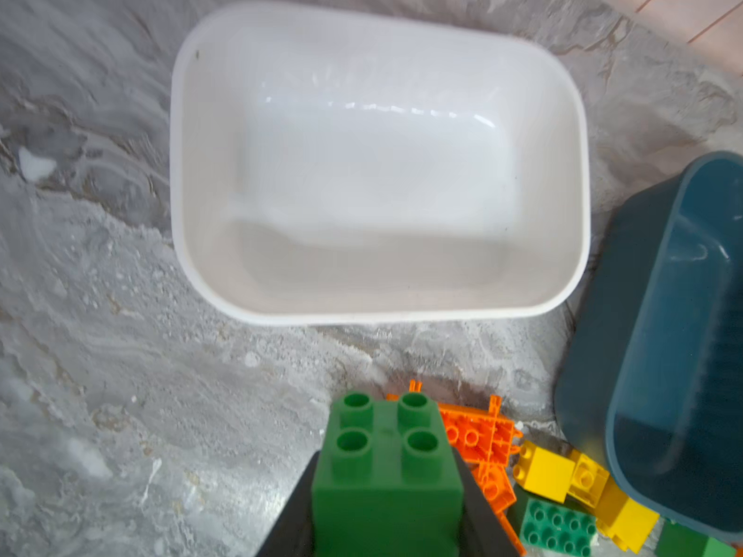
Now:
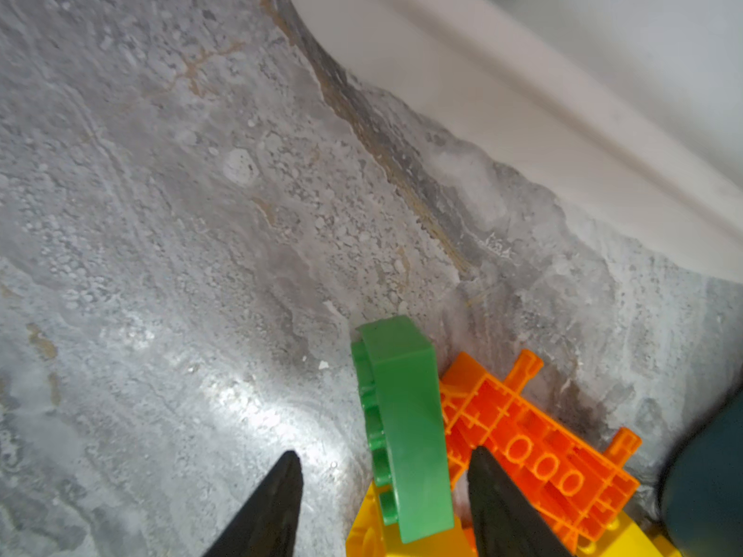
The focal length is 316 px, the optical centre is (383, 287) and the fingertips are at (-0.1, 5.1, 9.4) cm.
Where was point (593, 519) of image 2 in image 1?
[499, 453]
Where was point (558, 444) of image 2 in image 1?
[454, 419]
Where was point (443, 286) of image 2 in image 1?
[365, 365]
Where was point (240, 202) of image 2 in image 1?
[257, 374]
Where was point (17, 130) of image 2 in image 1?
[163, 388]
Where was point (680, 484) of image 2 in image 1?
[562, 412]
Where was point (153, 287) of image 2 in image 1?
[231, 429]
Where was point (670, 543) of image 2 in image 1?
[577, 452]
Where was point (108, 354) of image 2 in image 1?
[221, 469]
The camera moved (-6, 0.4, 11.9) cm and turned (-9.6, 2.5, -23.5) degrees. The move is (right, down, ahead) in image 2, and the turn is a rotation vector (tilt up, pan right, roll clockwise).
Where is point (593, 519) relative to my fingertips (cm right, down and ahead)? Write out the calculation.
In image 1: (499, 453)
Lens distortion: small
With the camera's turn undone = (499, 453) rotated by (9.6, -2.5, 23.5) degrees = (417, 416)
Disparity in x = 417 - 593 = -176 px
Pixels from centre = 417 - 383 = 34 px
Depth = (focal length * move right - pixels from centre * move ahead) / disparity = (316 * (-6) - 34 * 11.9) / (-176) = (-1896 - 404.6) / (-176) = -2300.6 / (-176) = 13.1 cm
Right of the camera ≈ 8.8 cm
Down from the camera ≈ 9.0 cm
Offset = (right, down, depth) - fingertips = (8.8, 9.0, 13.1) - (-0.1, 5.1, 9.4) = (8.9, 3.9, 3.7) cm
Would the fingertips close on that exact spot? no
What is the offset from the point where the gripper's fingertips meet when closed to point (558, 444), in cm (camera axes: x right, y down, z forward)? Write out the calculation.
In image 1: (454, 419)
Lens distortion: small
With the camera's turn undone = (454, 419) rotated by (9.6, -2.5, 23.5) degrees = (392, 374)
Disparity in x = 392 - 558 = -166 px
Pixels from centre = 392 - 383 = 9 px
Depth = (focal length * move right - pixels from centre * move ahead) / disparity = (316 * (-6) - 9 * 11.9) / (-166) = (-1896 - 107.1) / (-166) = -2003.1 / (-166) = 12.1 cm
Right of the camera ≈ 6.7 cm
Down from the camera ≈ 5.6 cm
Offset = (right, down, depth) - fingertips = (6.7, 5.6, 12.1) - (-0.1, 5.1, 9.4) = (6.8, 0.5, 2.7) cm
Would the fingertips close on that exact spot? no
